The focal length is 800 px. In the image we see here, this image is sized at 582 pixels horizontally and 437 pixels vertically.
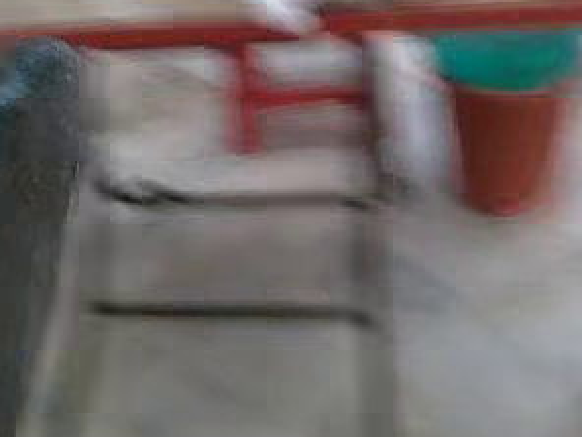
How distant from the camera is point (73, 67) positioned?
95 mm

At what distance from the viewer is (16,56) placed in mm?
85

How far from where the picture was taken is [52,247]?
85 millimetres

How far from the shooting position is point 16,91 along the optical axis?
7.7 cm
